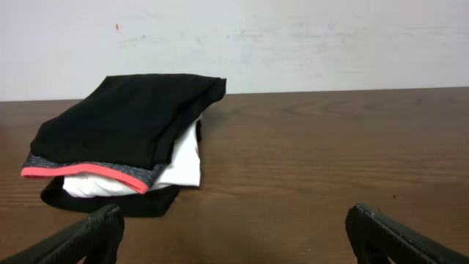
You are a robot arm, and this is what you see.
Ignoring sideways offset, the white fabric at 85,185 is ahead of the fingertips along the approach axis by 15.7 cm.
Measured left/right from the fingertips, the white fabric at 85,185 sits 18.2 cm to the left.
